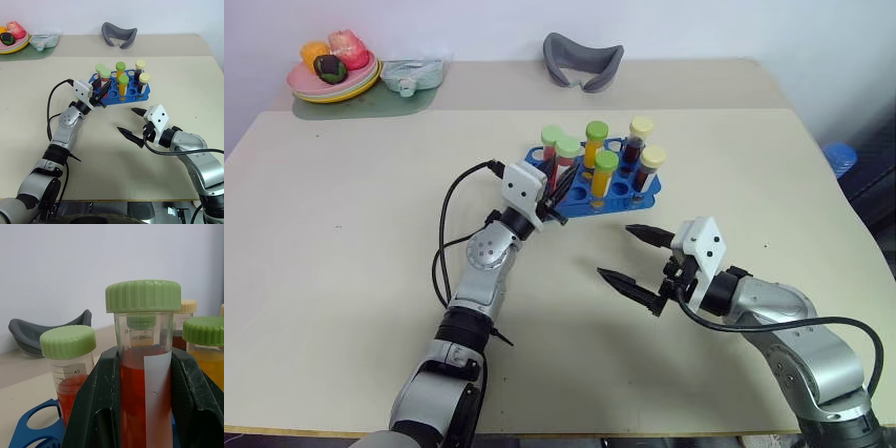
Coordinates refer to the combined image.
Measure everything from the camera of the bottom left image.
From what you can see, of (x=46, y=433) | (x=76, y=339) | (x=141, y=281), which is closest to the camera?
(x=141, y=281)

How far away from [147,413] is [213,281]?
3.389ft

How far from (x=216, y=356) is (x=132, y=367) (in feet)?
0.241

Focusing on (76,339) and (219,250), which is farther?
(219,250)

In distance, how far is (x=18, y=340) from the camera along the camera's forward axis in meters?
0.393

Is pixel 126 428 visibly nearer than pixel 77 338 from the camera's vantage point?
Yes

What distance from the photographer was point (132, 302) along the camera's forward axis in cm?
6.6

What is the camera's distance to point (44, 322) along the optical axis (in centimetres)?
49.8

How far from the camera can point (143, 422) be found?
3.04 inches

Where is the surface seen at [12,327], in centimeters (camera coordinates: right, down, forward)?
(-21.0, -1.8, 40.5)

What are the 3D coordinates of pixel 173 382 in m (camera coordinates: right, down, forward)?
(0.026, 0.020, 0.076)

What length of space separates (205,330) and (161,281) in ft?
0.204

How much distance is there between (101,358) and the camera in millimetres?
81

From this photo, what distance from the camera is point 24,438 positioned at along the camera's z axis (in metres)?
0.136

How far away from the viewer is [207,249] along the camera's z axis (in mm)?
829

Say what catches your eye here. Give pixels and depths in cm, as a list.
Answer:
- red tube (146, 378): 7.3 cm

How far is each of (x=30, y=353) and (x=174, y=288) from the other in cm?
39.7

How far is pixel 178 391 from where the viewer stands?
0.069 metres
